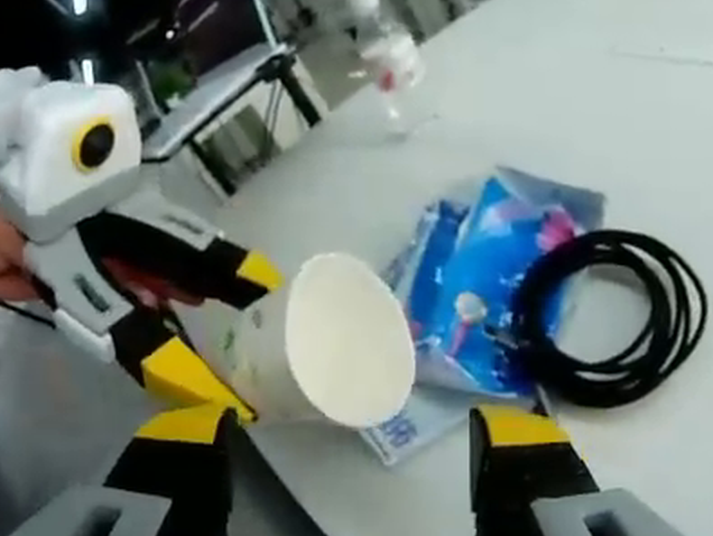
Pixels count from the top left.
Quick sanity check: the cup at x=322, y=340 more than 2 inches out from the camera? Reply YES or NO.
YES.
Estimate the distance from the camera to the surface at x=462, y=233. Roughly is fine. Answer in a sentence.
The depth of the surface at x=462, y=233 is 9 inches.
Need the farther of the surface at x=560, y=46 and the surface at x=65, y=264 from the camera. Answer in a sentence.
In this photo, of the surface at x=560, y=46 and the surface at x=65, y=264, the more distant one is the surface at x=560, y=46.
Between the surface at x=266, y=233 and the surface at x=329, y=60, what's closest to the camera? Answer in a sentence.
Between the surface at x=266, y=233 and the surface at x=329, y=60, the one more in the foreground is the surface at x=266, y=233.
The surface at x=520, y=67 or the surface at x=632, y=370: which one is farther away from the camera? Answer in a sentence.
Depth comparison of the surface at x=520, y=67 and the surface at x=632, y=370: the farther is the surface at x=520, y=67.
Any idea how far the cup at x=322, y=340 is from the surface at x=329, y=60? Roughly is fine. Answer in a sentence.
The 3D distance between the cup at x=322, y=340 and the surface at x=329, y=60 comes to 179 inches.
dist the surface at x=266, y=233 to the surface at x=462, y=233? Roughly is fine. Answer in a sentence.
The distance from the surface at x=266, y=233 to the surface at x=462, y=233 is 10 inches.
